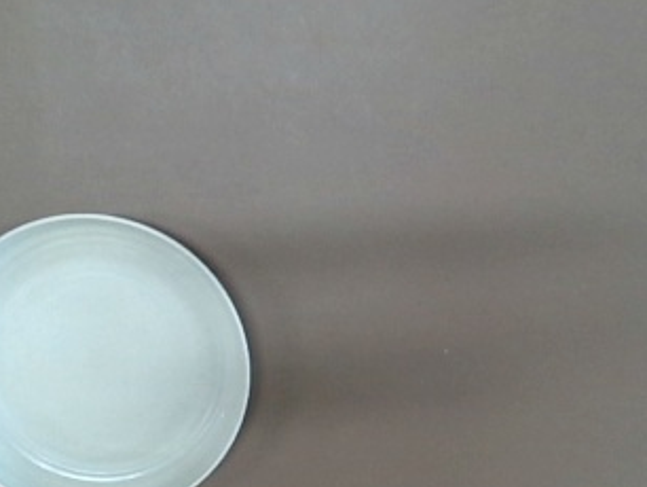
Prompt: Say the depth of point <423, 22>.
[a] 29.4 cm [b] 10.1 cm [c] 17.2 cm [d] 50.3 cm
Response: d

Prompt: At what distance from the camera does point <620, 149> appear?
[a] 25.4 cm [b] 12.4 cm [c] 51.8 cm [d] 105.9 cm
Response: c

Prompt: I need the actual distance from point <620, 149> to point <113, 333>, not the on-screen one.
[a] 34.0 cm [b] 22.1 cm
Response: a

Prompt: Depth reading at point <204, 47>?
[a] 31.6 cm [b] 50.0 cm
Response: b

